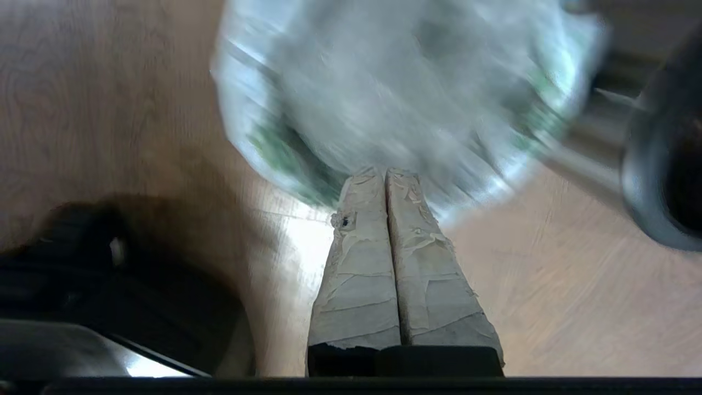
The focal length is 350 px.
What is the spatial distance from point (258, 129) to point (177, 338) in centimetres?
33.5

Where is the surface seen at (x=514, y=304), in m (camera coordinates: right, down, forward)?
(0.333, 0.212, 0.715)

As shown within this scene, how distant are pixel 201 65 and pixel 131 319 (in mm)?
332

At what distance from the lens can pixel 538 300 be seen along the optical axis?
71.5 cm

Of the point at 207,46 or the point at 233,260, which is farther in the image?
the point at 233,260

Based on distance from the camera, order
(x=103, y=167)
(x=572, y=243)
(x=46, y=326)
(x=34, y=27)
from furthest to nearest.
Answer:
1. (x=572, y=243)
2. (x=103, y=167)
3. (x=34, y=27)
4. (x=46, y=326)

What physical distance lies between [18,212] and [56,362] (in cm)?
34.2

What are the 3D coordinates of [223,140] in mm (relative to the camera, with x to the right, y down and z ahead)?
(-192, -90, 535)

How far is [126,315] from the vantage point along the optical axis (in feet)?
1.291

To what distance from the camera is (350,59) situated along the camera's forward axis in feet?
0.628

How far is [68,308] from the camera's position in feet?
1.209

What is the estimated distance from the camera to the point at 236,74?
0.600 feet

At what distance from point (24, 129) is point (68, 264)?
0.238m

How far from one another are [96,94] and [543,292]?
845mm

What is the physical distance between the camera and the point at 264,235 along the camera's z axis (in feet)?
2.016

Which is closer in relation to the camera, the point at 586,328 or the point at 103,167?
the point at 103,167

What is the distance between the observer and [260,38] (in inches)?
6.96

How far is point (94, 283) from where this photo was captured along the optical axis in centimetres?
40.4

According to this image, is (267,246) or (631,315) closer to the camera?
(267,246)

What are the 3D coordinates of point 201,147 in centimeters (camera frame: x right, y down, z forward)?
(-22.7, -8.0, 53.7)

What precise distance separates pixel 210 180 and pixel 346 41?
436 mm

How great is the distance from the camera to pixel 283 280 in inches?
26.01

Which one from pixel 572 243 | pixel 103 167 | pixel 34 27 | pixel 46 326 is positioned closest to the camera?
pixel 46 326
